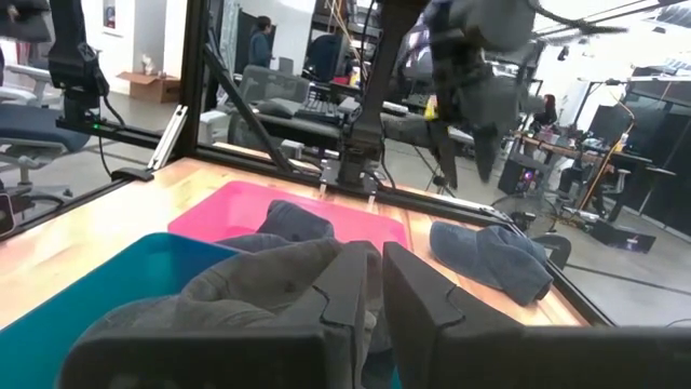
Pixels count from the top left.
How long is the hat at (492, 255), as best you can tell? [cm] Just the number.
18.9
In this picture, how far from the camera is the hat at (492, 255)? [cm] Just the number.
52.9
